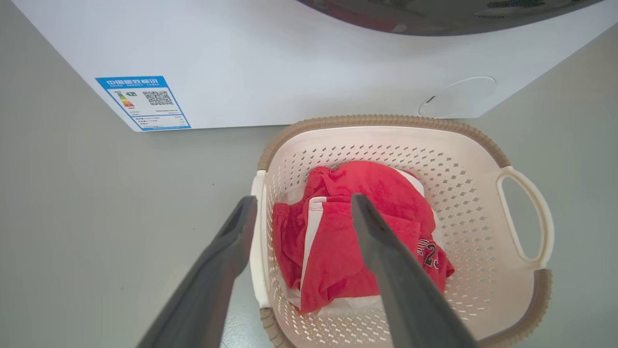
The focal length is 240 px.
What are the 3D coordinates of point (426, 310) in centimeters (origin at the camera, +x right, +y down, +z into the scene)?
(3.0, 3.1, 5.8)

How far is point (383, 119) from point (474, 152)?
0.422 feet

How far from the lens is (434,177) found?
1.128 ft

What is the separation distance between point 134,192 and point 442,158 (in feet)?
1.39

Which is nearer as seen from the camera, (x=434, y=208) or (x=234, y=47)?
(x=234, y=47)

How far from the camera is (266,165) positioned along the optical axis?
22.9cm

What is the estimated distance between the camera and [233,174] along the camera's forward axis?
361mm

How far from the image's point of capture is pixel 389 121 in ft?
0.85

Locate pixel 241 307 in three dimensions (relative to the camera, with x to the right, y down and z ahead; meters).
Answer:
(-0.086, 0.159, 0.307)

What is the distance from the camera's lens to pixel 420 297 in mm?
61

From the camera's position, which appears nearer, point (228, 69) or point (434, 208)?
point (228, 69)

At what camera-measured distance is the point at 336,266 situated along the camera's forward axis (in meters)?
0.27

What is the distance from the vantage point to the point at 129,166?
1.106ft

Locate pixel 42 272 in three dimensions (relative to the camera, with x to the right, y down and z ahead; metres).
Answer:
(-0.333, 0.110, 0.280)

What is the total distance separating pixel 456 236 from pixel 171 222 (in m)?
0.40

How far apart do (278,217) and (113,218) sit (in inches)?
8.82

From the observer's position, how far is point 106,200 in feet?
1.04

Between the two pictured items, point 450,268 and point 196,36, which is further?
point 450,268

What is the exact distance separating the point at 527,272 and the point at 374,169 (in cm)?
20.5

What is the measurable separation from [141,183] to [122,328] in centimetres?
18.6

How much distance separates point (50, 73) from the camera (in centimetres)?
35.5
